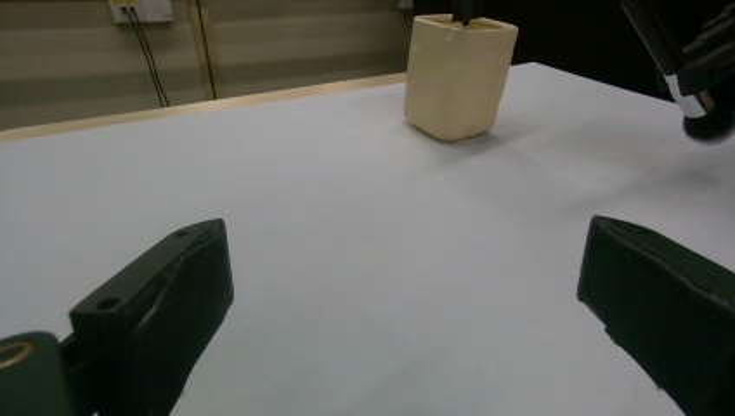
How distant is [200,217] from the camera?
266mm

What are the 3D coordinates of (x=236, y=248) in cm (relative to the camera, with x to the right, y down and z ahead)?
(-8.4, 2.6, 24.1)

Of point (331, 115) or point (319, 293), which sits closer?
point (319, 293)

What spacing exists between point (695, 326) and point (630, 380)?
15.1 cm

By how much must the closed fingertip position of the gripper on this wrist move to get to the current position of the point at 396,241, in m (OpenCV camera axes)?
(0.009, 0.017, 0.144)

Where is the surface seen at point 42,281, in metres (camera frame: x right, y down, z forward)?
(-0.183, 0.042, 0.210)

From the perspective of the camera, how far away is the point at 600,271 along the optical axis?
8.5 centimetres

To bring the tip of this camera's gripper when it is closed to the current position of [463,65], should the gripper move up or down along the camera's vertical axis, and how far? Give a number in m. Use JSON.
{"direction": "up", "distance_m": 0.135}

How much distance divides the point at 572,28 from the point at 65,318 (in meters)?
1.281

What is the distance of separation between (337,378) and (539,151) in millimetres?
318

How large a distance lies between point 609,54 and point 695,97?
2.796ft

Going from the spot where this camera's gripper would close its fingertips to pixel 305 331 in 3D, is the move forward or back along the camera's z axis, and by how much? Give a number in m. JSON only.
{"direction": "forward", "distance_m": 0.081}

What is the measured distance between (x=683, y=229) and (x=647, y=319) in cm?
28.7

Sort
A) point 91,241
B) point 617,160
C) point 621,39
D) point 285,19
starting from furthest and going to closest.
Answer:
point 285,19
point 621,39
point 617,160
point 91,241

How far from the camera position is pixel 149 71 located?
127.0cm

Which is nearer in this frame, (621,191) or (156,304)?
(156,304)

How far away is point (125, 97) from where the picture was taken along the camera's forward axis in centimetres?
126.2

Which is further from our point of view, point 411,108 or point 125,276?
point 411,108

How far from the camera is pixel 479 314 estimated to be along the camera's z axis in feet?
0.687

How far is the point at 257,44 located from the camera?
1454mm

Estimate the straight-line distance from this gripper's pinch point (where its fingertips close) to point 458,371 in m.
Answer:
0.104

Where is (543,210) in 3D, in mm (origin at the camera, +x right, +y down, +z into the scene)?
(141, 2, 298)

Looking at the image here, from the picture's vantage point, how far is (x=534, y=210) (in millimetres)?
297

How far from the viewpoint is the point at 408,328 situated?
19.9cm

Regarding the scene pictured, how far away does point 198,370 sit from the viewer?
0.567 feet

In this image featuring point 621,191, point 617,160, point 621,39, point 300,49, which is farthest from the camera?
point 300,49

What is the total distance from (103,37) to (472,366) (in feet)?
4.703
